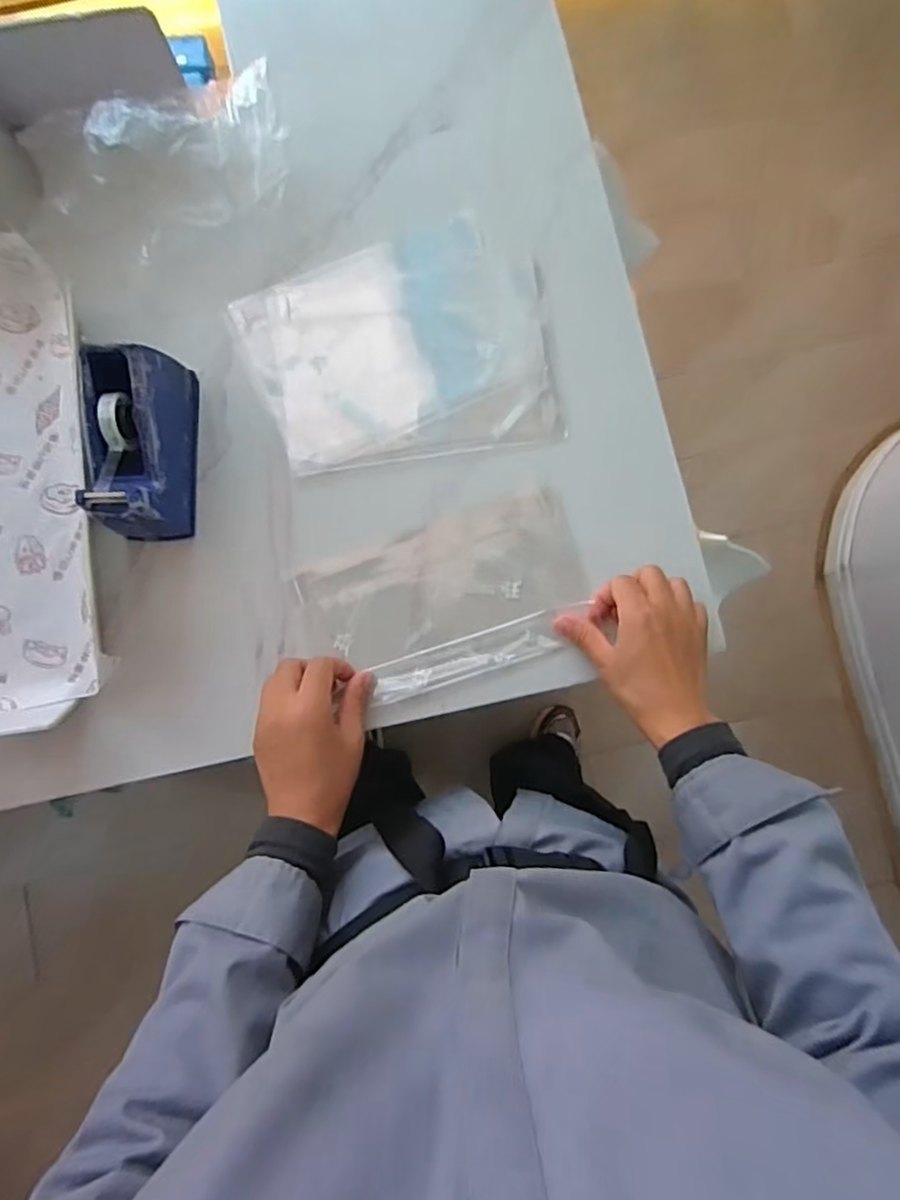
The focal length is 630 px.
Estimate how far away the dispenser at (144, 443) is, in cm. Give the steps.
Endpoints: (140, 344), (135, 540)
True size ≈ 14.8 cm
Apparent size = √((140 - 135)² + (540 - 344)²) = 196 px
Depth = focal length × true size / apparent size = 630 × 14.8 / 196 = 47.6 cm
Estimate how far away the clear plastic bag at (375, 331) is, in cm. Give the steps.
Endpoints: (245, 359), (541, 312)
True size ≈ 25.3 cm
Apparent size = √((541 - 245)² + (359 - 312)²) = 300 px
Depth = focal length × true size / apparent size = 630 × 25.3 / 300 = 53.1 cm
